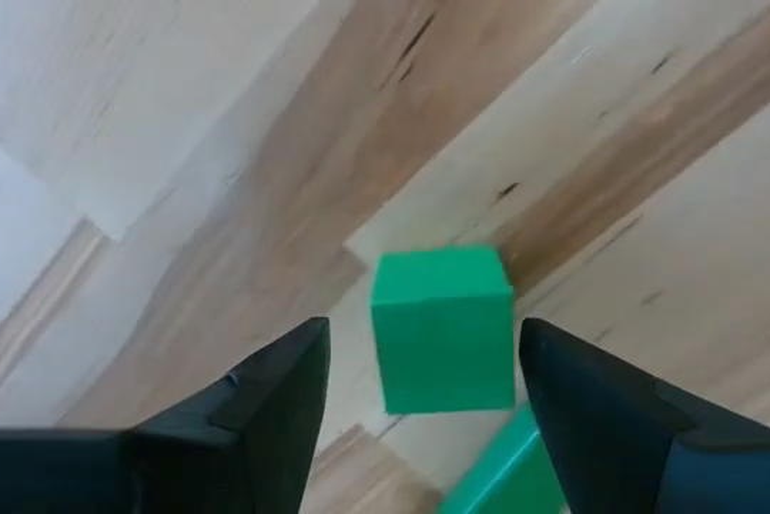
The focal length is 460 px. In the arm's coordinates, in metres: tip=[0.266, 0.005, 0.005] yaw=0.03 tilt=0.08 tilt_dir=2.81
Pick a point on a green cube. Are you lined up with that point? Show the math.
Green cube: at (441, 331)
Spot straight below the gripper: (433, 341)
Error right in the image ≈ 0.001 m
Error up in the image ≈ 0.005 m
Image right, in the arm's axes = (cos(yaw), sin(yaw)) = (cos(0.03), sin(0.03)) = (1.000, 0.030)
Image up, in the arm's axes = (-sin(yaw), cos(yaw)) = (-0.030, 1.000)
Move = error right * image right + error up * image up = 0.001 * (1.000, 0.030) + 0.005 * (-0.030, 1.000) = (0.001, 0.005) m
Target = tip + move = (0.266, 0.005) + (0.001, 0.005) = (0.267, 0.010) m
Distance to move = sqrt(0.001^2 + 0.005^2) = 0.005 m
Lined up (within 0.02 m)? 0.005 < 0.02, so yes
